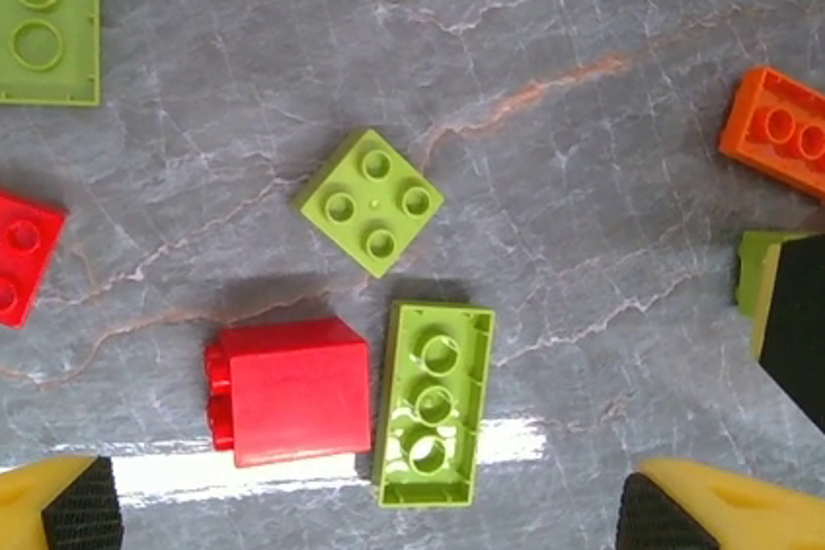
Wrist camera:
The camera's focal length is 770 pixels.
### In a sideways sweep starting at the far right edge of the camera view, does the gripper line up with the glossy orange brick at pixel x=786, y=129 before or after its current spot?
Before.

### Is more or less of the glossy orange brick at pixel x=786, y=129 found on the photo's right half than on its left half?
More.

